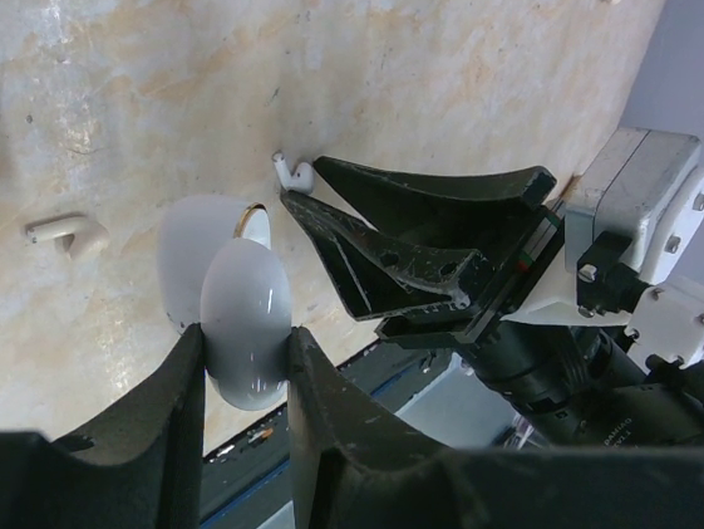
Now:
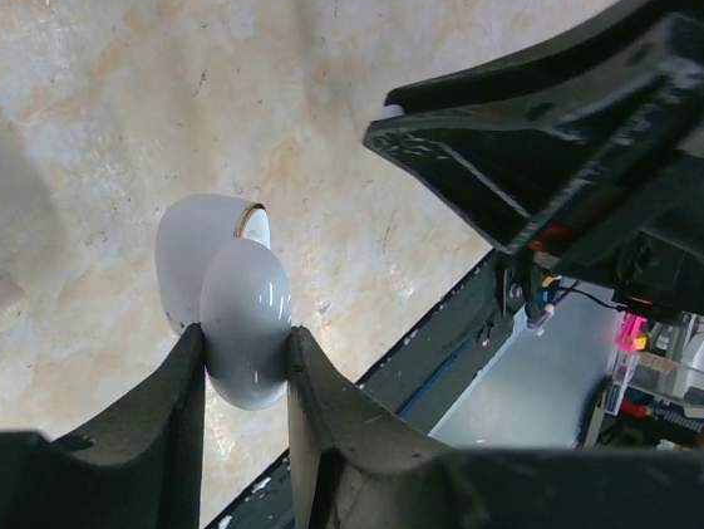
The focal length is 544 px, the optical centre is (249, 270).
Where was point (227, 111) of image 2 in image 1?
[286, 124]
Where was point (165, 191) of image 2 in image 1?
[224, 178]
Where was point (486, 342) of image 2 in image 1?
[426, 370]
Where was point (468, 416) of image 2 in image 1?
hidden
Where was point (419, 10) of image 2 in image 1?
[442, 77]
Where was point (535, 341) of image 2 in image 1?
[463, 380]
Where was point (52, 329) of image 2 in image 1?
[112, 271]
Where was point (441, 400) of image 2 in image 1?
hidden
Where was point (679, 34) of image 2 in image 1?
moved
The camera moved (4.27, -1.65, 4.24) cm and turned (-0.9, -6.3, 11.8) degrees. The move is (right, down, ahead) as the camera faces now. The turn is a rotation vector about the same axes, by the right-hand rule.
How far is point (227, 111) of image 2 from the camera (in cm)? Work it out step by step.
In image 1: (286, 124)
Lens distortion: small
Without the rotation = (286, 124) rotated by (0.9, 6.3, -11.8) degrees = (314, 103)
Parallax in x = 314 − 227 = 87 px
Pixels from centre = 314 − 249 = 65 px
Depth = (focal length × move right − pixels from centre × move ahead) / parallax = (544 × 4.27 − 65 × 4.24) / 87 = (2322.88 − 275.6) / 87 = 2047.28 / 87 = 23.5 cm
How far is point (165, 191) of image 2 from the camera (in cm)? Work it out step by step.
In image 1: (224, 178)
Lens distortion: small
Without the rotation = (224, 178) rotated by (0.9, 6.3, -11.8) degrees = (264, 170)
Parallax in x = 264 − 165 = 99 px
Pixels from centre = 264 − 249 = 15 px
Depth = (focal length × move right − pixels from centre × move ahead) / parallax = (544 × 4.27 − 15 × 4.24) / 99 = (2322.88 − 63.6) / 99 = 2259.28 / 99 = 22.8 cm
